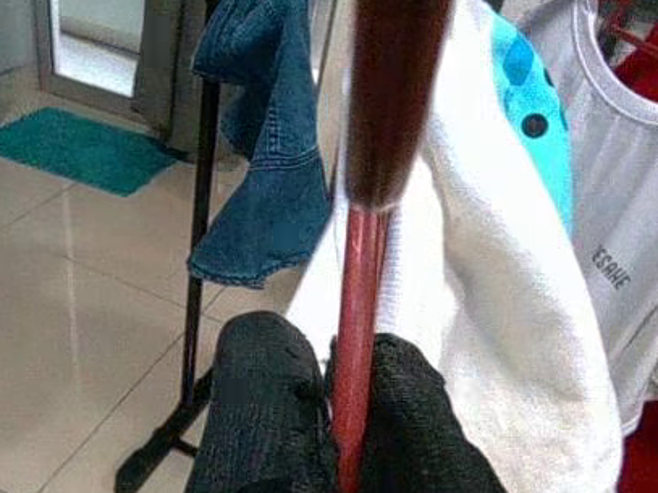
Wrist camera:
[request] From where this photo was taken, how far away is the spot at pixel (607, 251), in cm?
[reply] 63.6 cm
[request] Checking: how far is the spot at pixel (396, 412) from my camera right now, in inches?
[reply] 2.8 in
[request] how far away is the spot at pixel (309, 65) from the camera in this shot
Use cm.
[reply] 61.9 cm
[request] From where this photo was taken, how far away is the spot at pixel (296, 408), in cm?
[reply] 7.0 cm
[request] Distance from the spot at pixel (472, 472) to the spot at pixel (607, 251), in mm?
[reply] 621 mm
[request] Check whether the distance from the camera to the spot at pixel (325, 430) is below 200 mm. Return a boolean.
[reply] True
